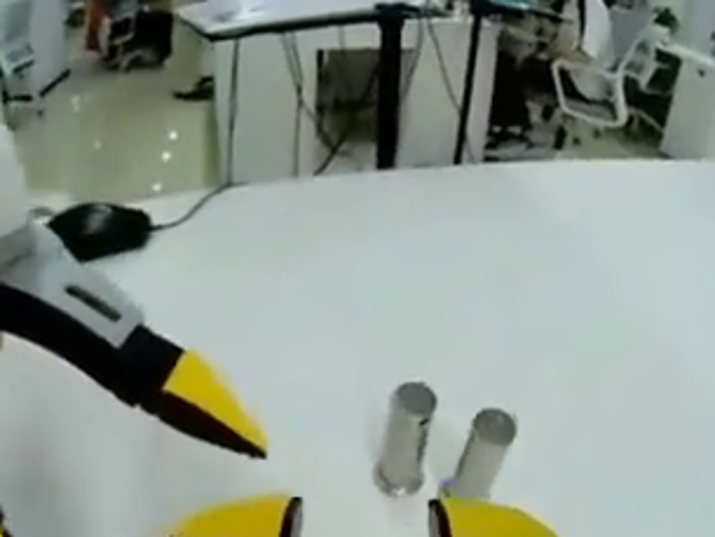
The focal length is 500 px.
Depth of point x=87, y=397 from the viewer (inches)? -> 10.4in
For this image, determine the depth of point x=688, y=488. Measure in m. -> 0.221m
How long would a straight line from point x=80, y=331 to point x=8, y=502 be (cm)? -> 13.3cm
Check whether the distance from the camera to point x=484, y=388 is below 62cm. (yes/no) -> yes
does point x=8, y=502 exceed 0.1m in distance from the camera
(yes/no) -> yes
